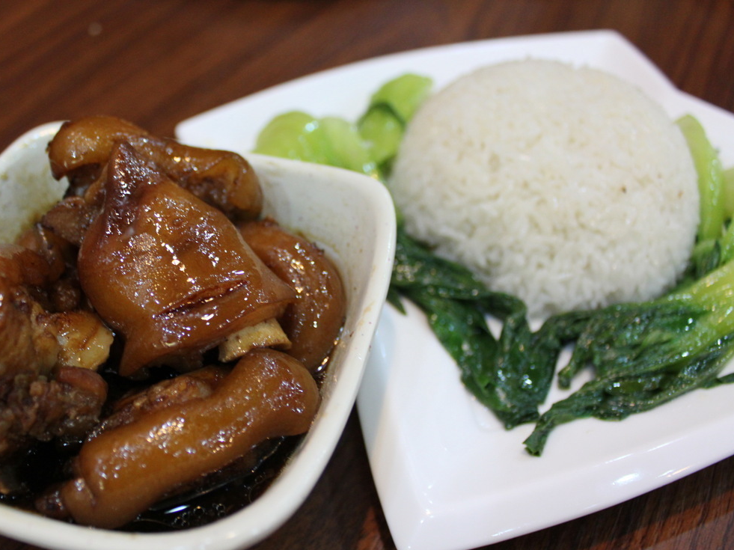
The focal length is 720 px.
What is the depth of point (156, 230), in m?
0.158
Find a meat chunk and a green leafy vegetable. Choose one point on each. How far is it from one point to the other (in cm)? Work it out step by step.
Meat chunk: at (182, 435), depth: about 14.4 cm
Green leafy vegetable: at (471, 334), depth: about 24.4 cm
Offset in the image plane: about 8.3 cm
Depth offset = 24.4 - 14.4 = 10.0 cm
Distance = sqrt(offset in the image plane^2 + depth offset^2) = sqrt(8.3^2 + 10.0^2) = 13.0 cm
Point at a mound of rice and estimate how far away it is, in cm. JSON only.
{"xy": [551, 185], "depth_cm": 25.9}
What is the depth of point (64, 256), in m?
0.181
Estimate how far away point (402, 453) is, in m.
0.195
